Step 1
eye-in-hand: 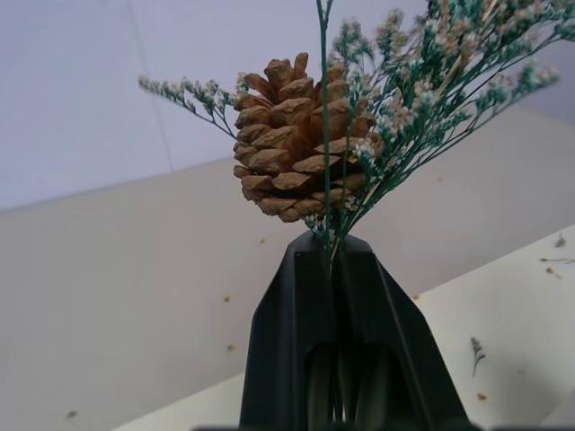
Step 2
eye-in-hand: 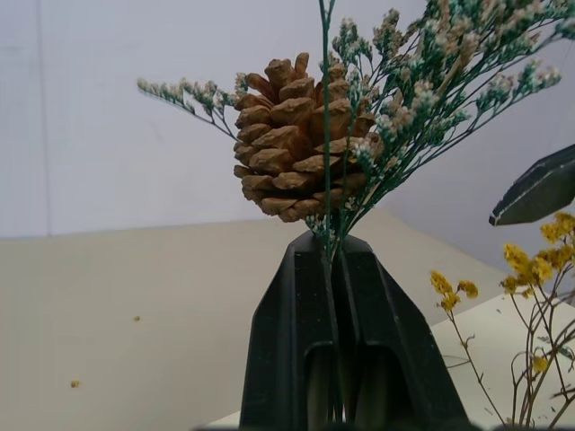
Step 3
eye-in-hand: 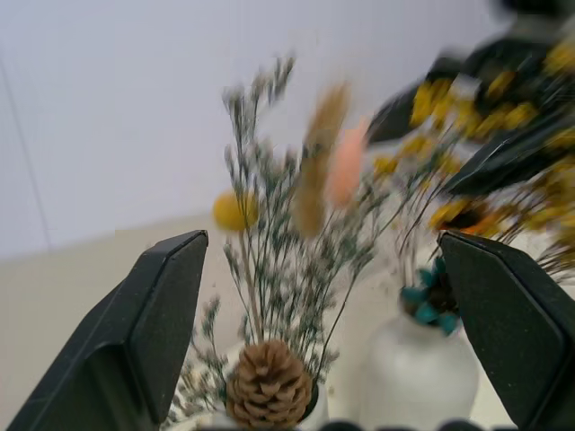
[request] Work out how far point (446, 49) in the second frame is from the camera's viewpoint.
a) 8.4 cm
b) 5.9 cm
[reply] a) 8.4 cm
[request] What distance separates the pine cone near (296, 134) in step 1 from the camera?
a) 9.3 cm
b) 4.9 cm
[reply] a) 9.3 cm
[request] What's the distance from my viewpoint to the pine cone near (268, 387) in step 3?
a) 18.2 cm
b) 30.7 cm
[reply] a) 18.2 cm
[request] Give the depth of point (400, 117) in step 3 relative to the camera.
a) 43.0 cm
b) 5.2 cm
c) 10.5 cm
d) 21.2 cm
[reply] d) 21.2 cm
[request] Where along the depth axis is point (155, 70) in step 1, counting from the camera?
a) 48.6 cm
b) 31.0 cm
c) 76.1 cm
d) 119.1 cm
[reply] a) 48.6 cm
